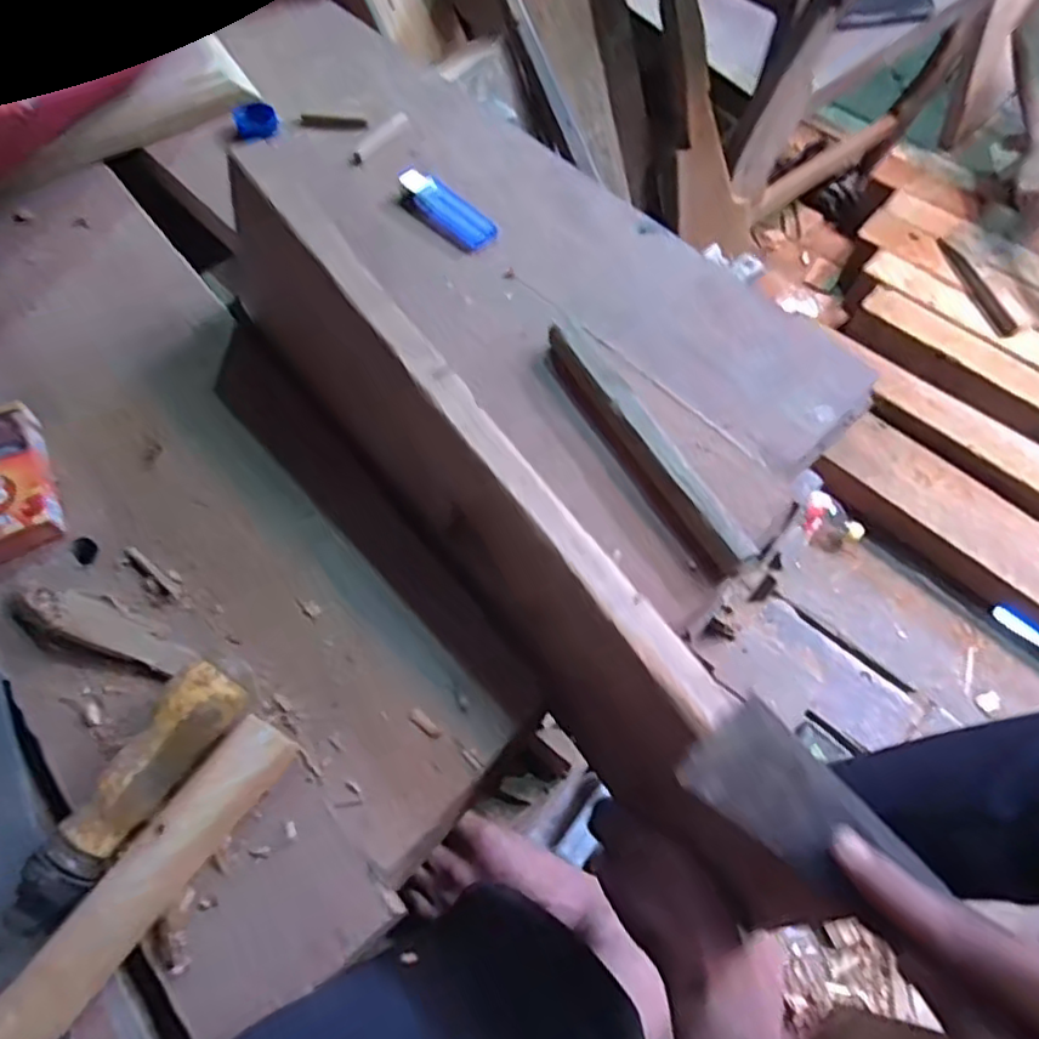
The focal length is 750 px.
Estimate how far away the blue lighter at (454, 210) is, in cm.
54.0
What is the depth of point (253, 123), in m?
0.57
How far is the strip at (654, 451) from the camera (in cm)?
43.8
